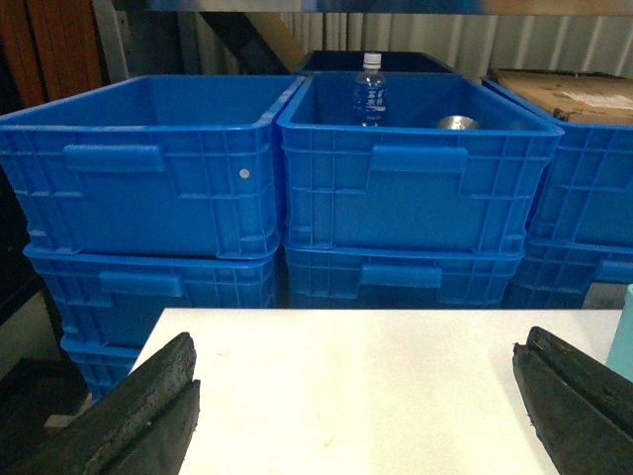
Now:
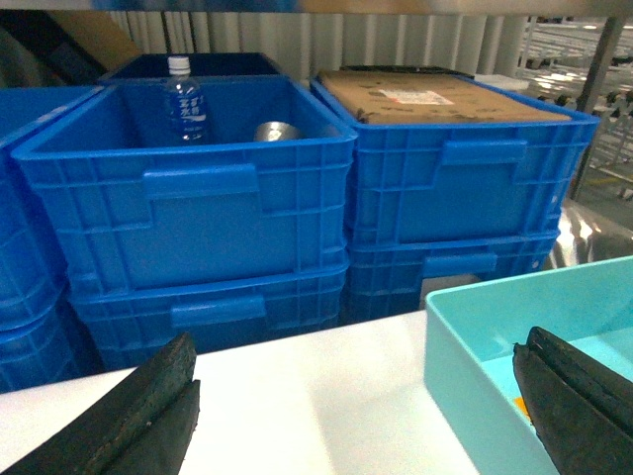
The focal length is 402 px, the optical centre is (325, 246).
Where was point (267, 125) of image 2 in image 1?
[451, 118]
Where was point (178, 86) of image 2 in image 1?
[367, 79]
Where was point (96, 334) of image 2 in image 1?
[295, 279]
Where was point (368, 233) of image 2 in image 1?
[545, 227]
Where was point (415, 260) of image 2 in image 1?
[589, 262]
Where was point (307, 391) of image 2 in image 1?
[484, 356]
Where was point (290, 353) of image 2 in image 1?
[465, 323]
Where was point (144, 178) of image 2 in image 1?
[373, 151]
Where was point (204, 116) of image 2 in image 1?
[384, 107]
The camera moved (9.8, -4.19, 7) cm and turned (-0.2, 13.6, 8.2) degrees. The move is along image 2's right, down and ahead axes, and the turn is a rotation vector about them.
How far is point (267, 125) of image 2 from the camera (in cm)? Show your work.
Match in image 1: (451, 118)
Lens distortion: small
Corrected for the turn = (451, 118) rotated by (0.2, -13.6, -8.2) degrees = (334, 112)
Parallax in x = 334 − 267 = 67 px
Pixels from centre = 334 − 325 = 9 px
Depth = (focal length × move right − pixels from centre × move ahead) ÷ parallax = (402 × 9.8 − 9 × 7) ÷ 67 = (3939.6 − 63) ÷ 67 = 3876.6 ÷ 67 = 57.9 cm
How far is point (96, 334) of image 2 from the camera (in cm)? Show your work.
Match in image 1: (295, 279)
Lens distortion: small
Corrected for the turn = (295, 279) rotated by (0.2, -13.6, -8.2) degrees = (201, 290)
Parallax in x = 201 − 96 = 105 px
Pixels from centre = 201 − 325 = -124 px
Depth = (focal length × move right − pixels from centre × move ahead) ÷ parallax = (402 × 9.8 − (-124) × 7) ÷ 105 = (3939.6 − (-868)) ÷ 105 = 4807.6 ÷ 105 = 45.8 cm
